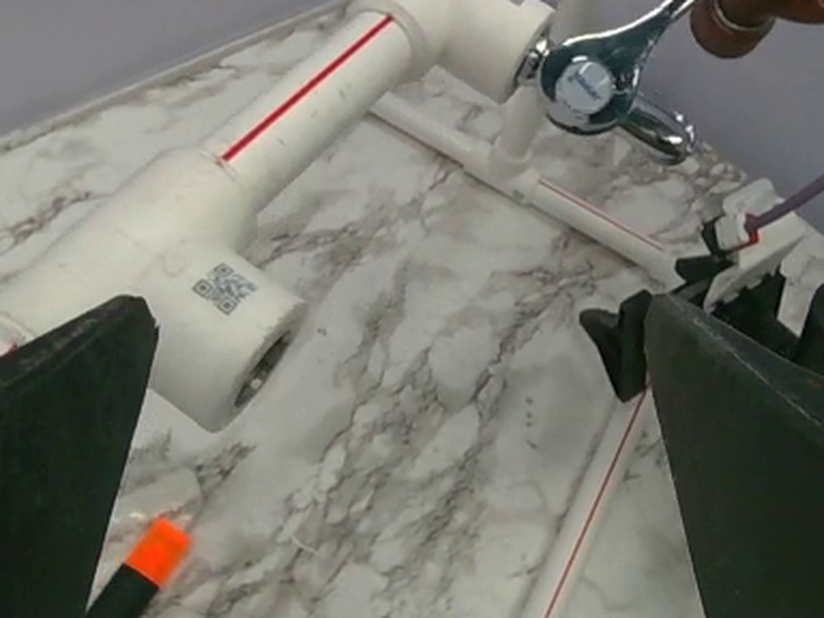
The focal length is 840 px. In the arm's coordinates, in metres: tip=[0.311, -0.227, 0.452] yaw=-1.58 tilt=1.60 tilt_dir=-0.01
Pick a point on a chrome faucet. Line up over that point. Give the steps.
Chrome faucet: pixel (589, 76)
Spot straight below the gripper: below the image
Offset right in the image ≈ 0.058 m
Offset up in the image ≈ 0.108 m
Image right, in the arm's axes = (cos(yaw), sin(yaw)) = (cos(-1.58), sin(-1.58)) = (-0.009, -1.000)
Image up, in the arm's axes = (-sin(yaw), cos(yaw)) = (1.000, -0.009)
Move = offset right * image right + offset up * image up = 0.058 * (-0.009, -1.000) + 0.108 * (1.000, -0.009) = (0.107, -0.059) m
Goal = tip + move = (0.311, -0.227) + (0.107, -0.059) = (0.418, -0.286) m
Length of the move = sqrt(0.107^2 + (-0.059)^2) = 0.122 m
Lined up before moving (within 0.02 m)? 0.122 >= 0.02, so no
